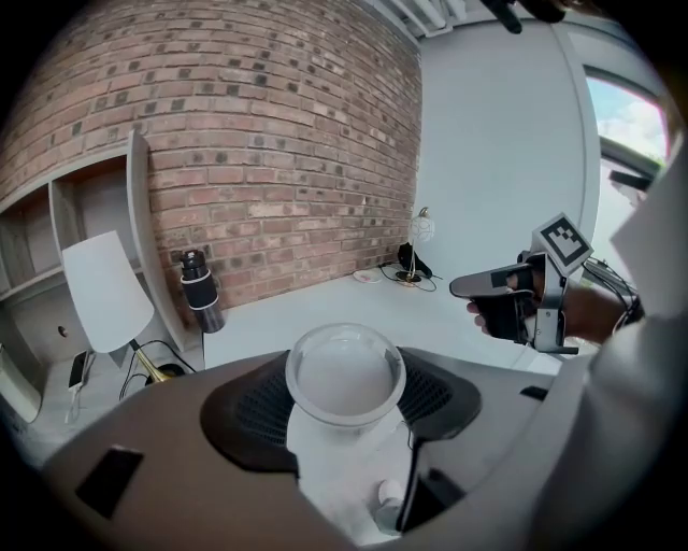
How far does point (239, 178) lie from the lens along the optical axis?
0.416 meters

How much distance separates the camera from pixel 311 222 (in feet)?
2.103

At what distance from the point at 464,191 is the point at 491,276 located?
1.005m

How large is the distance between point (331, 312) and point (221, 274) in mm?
414

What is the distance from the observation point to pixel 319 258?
2.410ft

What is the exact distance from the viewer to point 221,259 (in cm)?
47.1

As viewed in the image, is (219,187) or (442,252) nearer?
(219,187)

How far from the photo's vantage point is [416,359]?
72 mm

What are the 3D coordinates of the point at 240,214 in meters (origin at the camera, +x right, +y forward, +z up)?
(-0.340, 0.462, 0.192)

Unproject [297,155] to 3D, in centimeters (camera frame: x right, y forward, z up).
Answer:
(-16.9, 49.9, 42.6)

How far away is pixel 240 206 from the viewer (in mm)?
452

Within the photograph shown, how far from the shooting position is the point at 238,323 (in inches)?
18.80

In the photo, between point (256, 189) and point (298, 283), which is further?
point (298, 283)

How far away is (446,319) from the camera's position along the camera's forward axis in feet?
1.922

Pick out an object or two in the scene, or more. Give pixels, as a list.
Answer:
- white cup (344, 371)

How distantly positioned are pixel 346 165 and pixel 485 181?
832 mm

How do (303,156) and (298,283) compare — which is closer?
(303,156)

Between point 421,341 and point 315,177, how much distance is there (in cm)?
70.9
